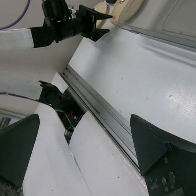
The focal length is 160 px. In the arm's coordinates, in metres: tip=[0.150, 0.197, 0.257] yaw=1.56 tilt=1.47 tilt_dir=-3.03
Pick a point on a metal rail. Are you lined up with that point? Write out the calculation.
Metal rail: at (99, 110)
Where the gripper would land, going straight down: (188, 153)
Gap right in the picture ≈ -0.227 m
Gap up in the picture ≈ 0.168 m
Picture right, in the arm's axes = (cos(yaw), sin(yaw)) = (cos(1.56), sin(1.56)) = (0.011, 1.000)
Picture up, in the arm's axes = (-sin(yaw), cos(yaw)) = (-1.000, 0.011)
Move = gap right × picture right + gap up × picture up = -0.227 × (0.011, 1.000) + 0.168 × (-1.000, 0.011) = (-0.170, -0.225) m
Goal = tip + move = (0.150, 0.197) + (-0.170, -0.225) = (-0.020, -0.028) m
Length of the move = √((-0.170)² + (-0.225)²) = 0.282 m
Lined up (within 0.02 m)? 0.282 ≥ 0.02, so no
